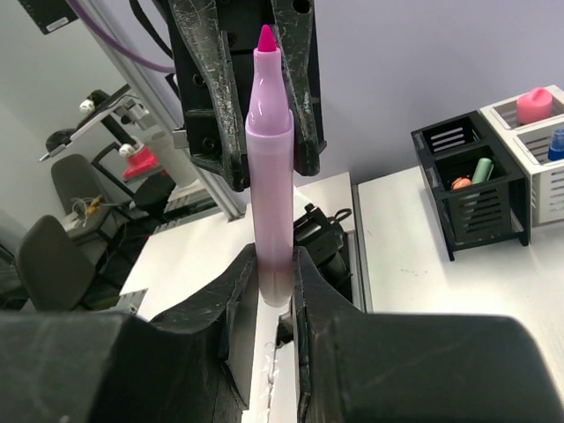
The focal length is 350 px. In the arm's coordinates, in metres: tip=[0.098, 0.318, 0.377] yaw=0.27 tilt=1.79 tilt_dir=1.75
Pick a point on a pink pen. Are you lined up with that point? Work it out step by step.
Pink pen: at (269, 125)
Going straight down, the gripper lands: below the image
Offset right in the image ~ 0.027 m
Offset up in the image ~ -0.017 m, ignoring height (the point only appears above the landing spot because of the viewpoint)
Image right, in the arm's axes = (cos(yaw), sin(yaw)) = (cos(0.27), sin(0.27)) = (0.964, 0.267)
Image up, in the arm's axes = (-sin(yaw), cos(yaw)) = (-0.267, 0.964)
Move = offset right * image right + offset up * image up = 0.027 * (0.964, 0.267) + (-0.017) * (-0.267, 0.964) = (0.031, -0.009) m
Target = tip + move = (0.098, 0.318) + (0.031, -0.009) = (0.129, 0.309) m
Distance to move = sqrt(0.031**2 + (-0.009)**2) = 0.032 m
Lined up (within 0.02 m)? 0.032 >= 0.02, so no
